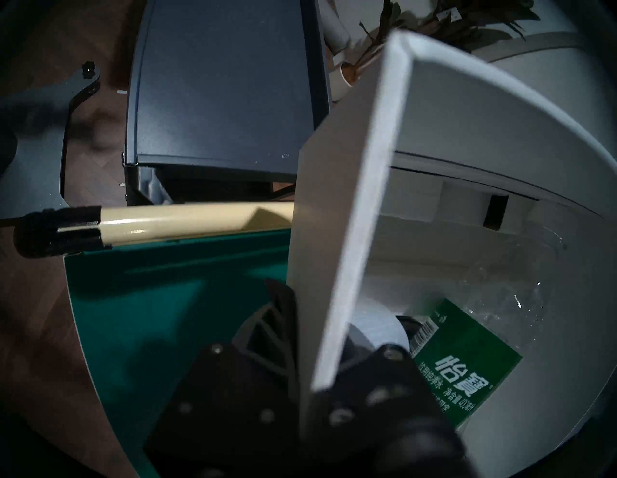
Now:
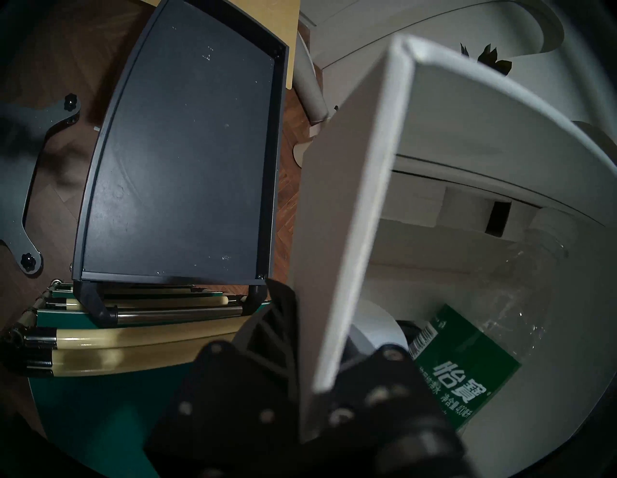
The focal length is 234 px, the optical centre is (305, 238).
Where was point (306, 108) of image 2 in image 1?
[327, 39]
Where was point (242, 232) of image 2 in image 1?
[298, 129]
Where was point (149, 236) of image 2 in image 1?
[204, 128]
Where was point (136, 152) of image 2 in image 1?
[178, 46]
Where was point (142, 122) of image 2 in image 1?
[179, 21]
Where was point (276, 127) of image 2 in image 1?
[314, 19]
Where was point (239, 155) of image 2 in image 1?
[281, 50]
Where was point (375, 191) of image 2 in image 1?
moved
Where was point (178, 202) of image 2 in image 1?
[228, 94]
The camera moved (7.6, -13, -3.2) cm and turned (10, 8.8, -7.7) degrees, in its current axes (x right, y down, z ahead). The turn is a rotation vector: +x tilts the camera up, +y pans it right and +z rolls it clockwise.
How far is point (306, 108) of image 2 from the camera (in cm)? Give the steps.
Same point in image 1: (327, 39)
Lens distortion: too large to triangulate
Estimated depth ≈ 202.2 cm
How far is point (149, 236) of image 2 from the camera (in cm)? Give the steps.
Same point in image 1: (204, 128)
Lens distortion: too large to triangulate
Estimated depth ≈ 37.9 cm
